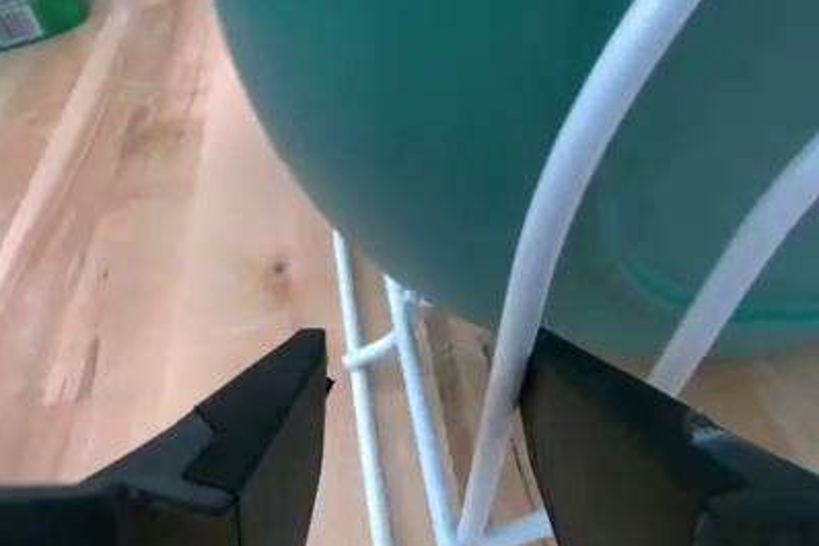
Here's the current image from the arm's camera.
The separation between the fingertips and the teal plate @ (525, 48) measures 51 mm.
